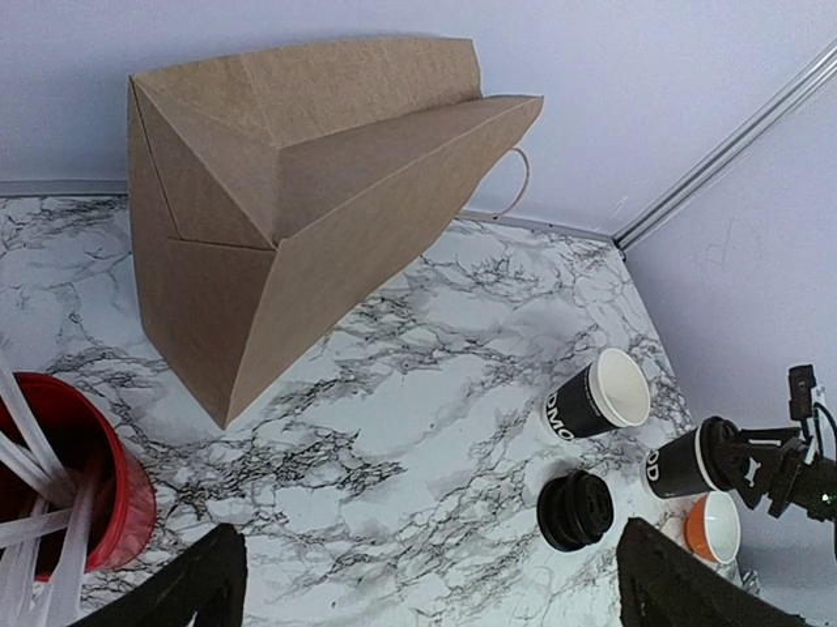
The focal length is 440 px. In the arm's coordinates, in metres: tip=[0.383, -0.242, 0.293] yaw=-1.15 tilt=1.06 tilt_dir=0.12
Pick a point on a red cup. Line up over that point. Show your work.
Red cup: pixel (76, 430)
Where the gripper would land: (267, 555)
Offset right in the image ≈ -0.154 m
Offset up in the image ≈ 0.058 m
Image right, in the arm's axes = (cos(yaw), sin(yaw)) = (cos(-1.15), sin(-1.15)) = (0.408, -0.913)
Image up, in the arm's axes = (-sin(yaw), cos(yaw)) = (0.913, 0.408)
Move = offset right · image right + offset up · image up = -0.154 · (0.408, -0.913) + 0.058 · (0.913, 0.408) = (-0.010, 0.164) m
Goal = tip + move = (0.383, -0.242) + (-0.010, 0.164) = (0.373, -0.078) m
Length of the move = √((-0.010)² + 0.164²) = 0.164 m
Lined up before moving (within 0.02 m)? 0.164 ≥ 0.02, so no
